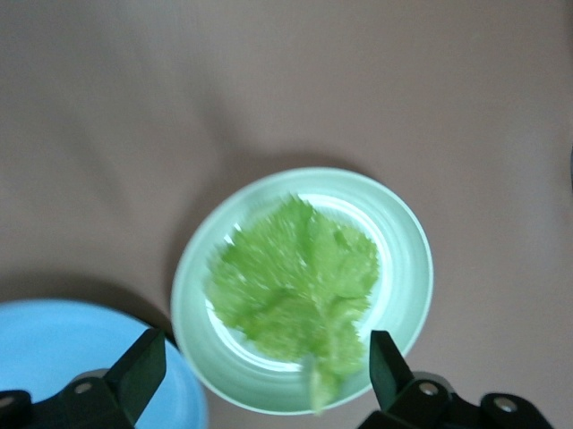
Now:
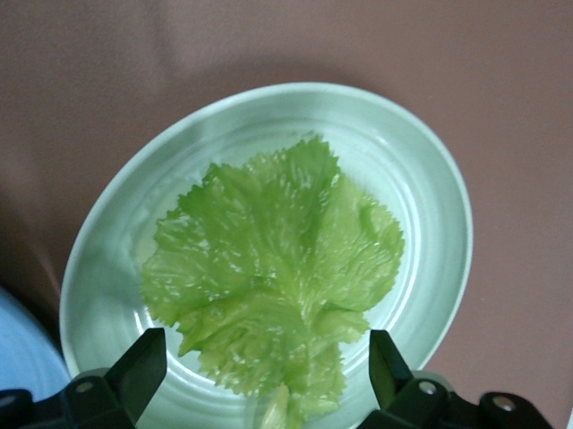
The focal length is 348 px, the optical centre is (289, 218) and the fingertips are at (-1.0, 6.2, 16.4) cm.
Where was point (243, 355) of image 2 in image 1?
[279, 338]
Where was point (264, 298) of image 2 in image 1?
[289, 301]
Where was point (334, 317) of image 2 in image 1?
[343, 304]
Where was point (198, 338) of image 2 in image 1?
[251, 332]
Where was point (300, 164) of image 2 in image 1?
[283, 217]
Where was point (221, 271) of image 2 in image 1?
[255, 291]
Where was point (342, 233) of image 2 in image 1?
[327, 250]
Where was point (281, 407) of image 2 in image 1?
[317, 370]
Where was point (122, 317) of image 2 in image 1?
[207, 328]
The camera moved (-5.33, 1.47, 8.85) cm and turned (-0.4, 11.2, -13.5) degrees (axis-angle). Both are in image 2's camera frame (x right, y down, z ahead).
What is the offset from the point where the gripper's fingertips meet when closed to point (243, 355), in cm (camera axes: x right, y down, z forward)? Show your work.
Match in image 1: (279, 338)
Lens distortion: small
With the camera's turn undone = (279, 338) rotated by (0.4, -11.2, 13.5) degrees = (182, 325)
Disparity in x = 182 - 243 = -61 px
Pixels from centre = 182 - 289 = -107 px
Depth = (focal length × move right - pixels from centre × move ahead) / disparity = (348 × (-5.33) - (-107) × 8.85) / (-61) = (-1854.84 - (-946.95)) / (-61) = -907.89 / (-61) = 14.9 cm
Right of the camera = (x - centre x) × depth / focal length = (243 - 289) × 14.9 / 348 = -2.0 cm
Down from the camera = (y - centre y) × depth / focal length = (355 - 218) × 14.9 / 348 = 5.9 cm
From the fingertips = (right, down, depth) - fingertips = (-2.0, 5.9, 14.9) - (-1.0, 6.2, 16.4) = (-1.0, -0.3, -1.5) cm
Between the fingers? yes
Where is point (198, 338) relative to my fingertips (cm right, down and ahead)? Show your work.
Match in image 1: (251, 332)
Lens distortion: small
With the camera's turn undone = (251, 332) rotated by (0.4, -11.2, 13.5) degrees = (153, 314)
Disparity in x = 153 - 198 = -45 px
Pixels from centre = 153 - 289 = -136 px
Depth = (focal length × move right - pixels from centre × move ahead) / disparity = (348 × (-5.33) - (-136) × 8.85) / (-45) = (-1854.84 - (-1203.6)) / (-45) = -651.24 / (-45) = 14.5 cm
Right of the camera = (x - centre x) × depth / focal length = (198 - 289) × 14.5 / 348 = -3.8 cm
Down from the camera = (y - centre y) × depth / focal length = (338 - 218) × 14.5 / 348 = 5.0 cm
From the fingertips = (right, down, depth) - fingertips = (-3.8, 5.0, 14.5) - (-1.0, 6.2, 16.4) = (-2.8, -1.2, -1.9) cm
Between the fingers? maybe
